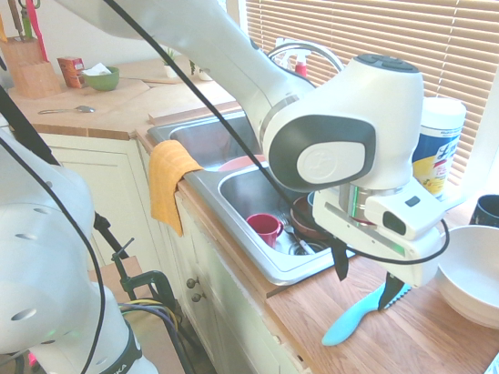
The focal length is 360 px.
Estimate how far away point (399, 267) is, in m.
0.451
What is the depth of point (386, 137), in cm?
36.9
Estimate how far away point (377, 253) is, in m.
0.473
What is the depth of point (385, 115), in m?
0.356
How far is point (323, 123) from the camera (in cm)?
33.8
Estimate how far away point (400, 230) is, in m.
0.403
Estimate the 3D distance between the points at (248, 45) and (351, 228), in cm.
26.3
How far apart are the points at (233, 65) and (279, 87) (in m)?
0.055
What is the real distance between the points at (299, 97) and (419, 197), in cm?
18.1
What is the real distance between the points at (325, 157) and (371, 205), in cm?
9.8
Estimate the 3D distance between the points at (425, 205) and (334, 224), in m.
0.145
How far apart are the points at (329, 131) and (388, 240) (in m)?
0.180
